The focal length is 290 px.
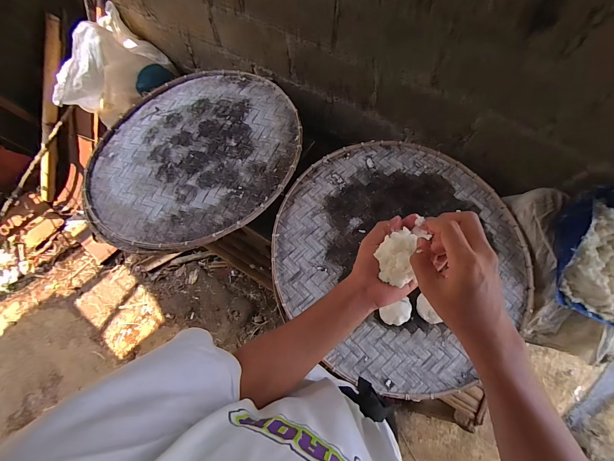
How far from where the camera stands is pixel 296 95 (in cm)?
108.2

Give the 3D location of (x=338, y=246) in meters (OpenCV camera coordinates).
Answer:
(0.087, 0.044, 0.806)

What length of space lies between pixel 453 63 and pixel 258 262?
82.3cm

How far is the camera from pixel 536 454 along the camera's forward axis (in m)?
0.277

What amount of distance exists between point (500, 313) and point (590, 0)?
2.023 ft

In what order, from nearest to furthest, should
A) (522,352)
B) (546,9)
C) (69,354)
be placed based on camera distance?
1. (522,352)
2. (546,9)
3. (69,354)

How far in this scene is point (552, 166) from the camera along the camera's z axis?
826mm

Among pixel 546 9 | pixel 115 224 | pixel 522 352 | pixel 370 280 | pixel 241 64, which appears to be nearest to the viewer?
pixel 522 352

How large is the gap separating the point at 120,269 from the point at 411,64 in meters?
1.467

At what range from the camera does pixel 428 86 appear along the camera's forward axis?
81.5cm

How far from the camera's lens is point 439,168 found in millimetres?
907

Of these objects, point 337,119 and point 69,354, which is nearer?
point 337,119

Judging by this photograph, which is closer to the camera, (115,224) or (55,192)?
(115,224)

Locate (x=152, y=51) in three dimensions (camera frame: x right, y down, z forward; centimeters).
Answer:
(-65.2, -75.7, 122.0)

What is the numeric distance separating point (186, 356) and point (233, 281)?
1.149 metres

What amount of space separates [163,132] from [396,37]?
29.56 inches

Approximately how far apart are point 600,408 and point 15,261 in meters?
2.735

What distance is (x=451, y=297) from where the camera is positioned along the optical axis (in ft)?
1.006

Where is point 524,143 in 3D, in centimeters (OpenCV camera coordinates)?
(61.2, -24.4, 81.2)

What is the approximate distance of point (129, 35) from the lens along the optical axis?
1.195 m

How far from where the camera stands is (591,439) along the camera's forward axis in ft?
4.021

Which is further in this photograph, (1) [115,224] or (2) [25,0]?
(2) [25,0]

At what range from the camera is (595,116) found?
662 millimetres
